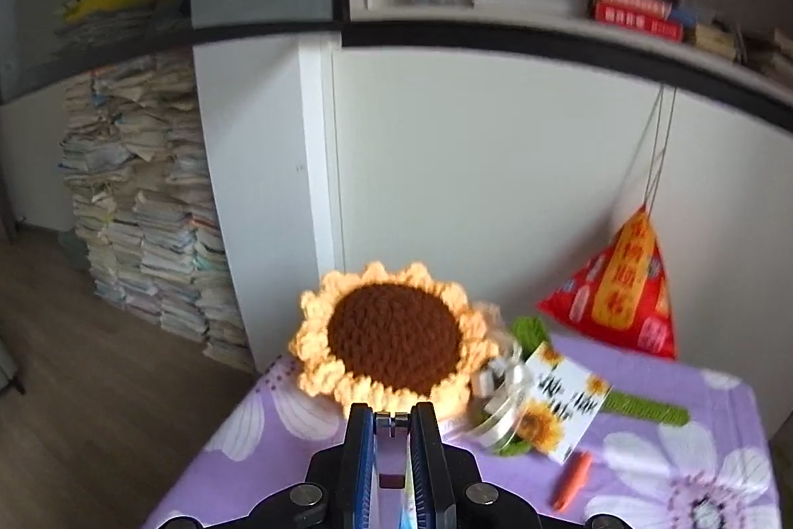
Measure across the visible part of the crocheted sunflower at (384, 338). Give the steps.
True span ~ 19.6 cm
Opposite edges: (296, 335), (495, 343)
Span in the image = sqrt((495 - 296)**2 + (343 - 335)**2) = 199 px
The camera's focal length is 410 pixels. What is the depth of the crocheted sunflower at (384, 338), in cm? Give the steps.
Distance = focal length * true span / span in the image = 410 * 19.6 / 199 = 40.4 cm
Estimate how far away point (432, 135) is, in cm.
59.3
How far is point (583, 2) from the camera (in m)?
0.431
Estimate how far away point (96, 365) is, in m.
1.123
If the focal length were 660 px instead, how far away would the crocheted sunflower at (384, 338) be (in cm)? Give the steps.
Distance = focal length * true span / span in the image = 660 * 19.6 / 199 = 65.0 cm
